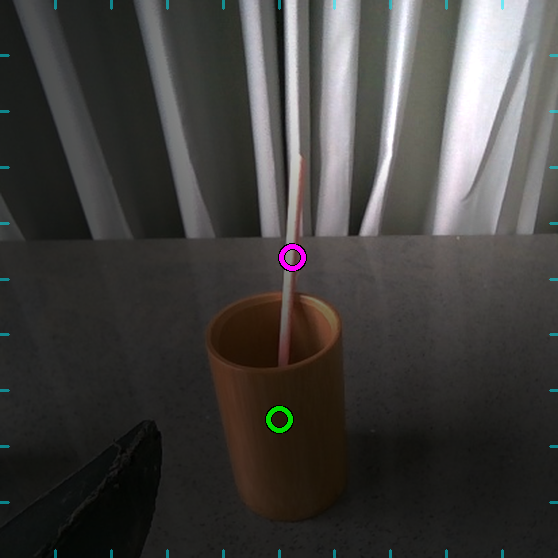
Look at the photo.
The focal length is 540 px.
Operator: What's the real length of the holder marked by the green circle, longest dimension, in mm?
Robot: approx. 149 mm
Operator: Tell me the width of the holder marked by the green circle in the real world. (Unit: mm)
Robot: approx. 74 mm
